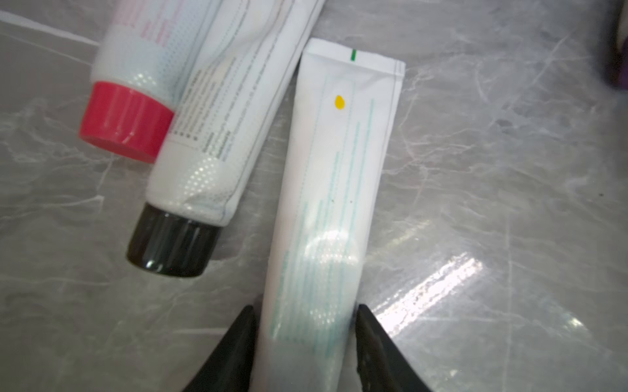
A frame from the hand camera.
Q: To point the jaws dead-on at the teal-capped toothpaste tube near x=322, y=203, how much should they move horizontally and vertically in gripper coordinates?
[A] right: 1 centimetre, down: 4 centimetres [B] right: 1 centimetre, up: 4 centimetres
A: B
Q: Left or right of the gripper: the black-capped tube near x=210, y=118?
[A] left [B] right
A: A
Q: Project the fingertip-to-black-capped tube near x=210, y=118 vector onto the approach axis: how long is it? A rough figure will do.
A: 2 centimetres
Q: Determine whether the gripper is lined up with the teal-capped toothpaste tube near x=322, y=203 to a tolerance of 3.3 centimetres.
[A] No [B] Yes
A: A
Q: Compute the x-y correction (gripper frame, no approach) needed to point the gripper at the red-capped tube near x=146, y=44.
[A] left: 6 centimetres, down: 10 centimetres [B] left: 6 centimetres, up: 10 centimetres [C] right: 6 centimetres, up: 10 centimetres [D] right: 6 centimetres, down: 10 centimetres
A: B
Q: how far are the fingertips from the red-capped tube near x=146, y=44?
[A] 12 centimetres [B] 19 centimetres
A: A
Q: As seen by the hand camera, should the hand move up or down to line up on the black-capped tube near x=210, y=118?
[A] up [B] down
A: A
